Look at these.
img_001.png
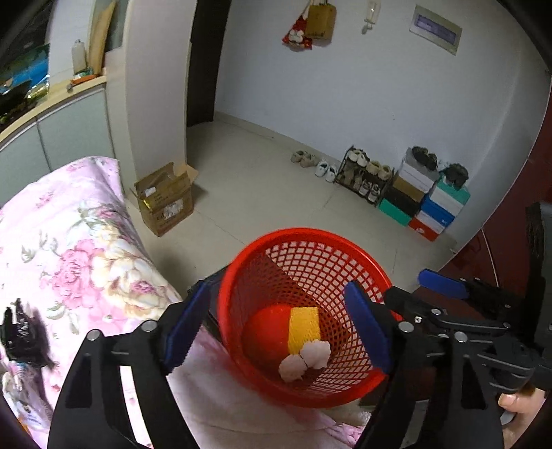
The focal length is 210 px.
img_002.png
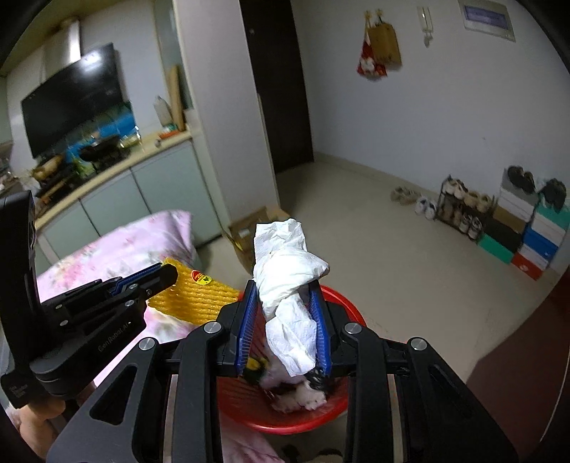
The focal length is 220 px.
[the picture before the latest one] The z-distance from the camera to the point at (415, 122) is 120.2 cm.
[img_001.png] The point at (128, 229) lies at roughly 22.8 cm from the camera.
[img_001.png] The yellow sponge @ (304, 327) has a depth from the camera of 31.6 cm.
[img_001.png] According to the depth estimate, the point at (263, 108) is 181.2 cm from the camera.
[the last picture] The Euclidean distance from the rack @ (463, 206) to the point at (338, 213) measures 92.7 cm.
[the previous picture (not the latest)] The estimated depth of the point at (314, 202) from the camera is 140.5 cm.
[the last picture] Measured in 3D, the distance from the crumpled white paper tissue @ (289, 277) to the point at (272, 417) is 26.1 cm.
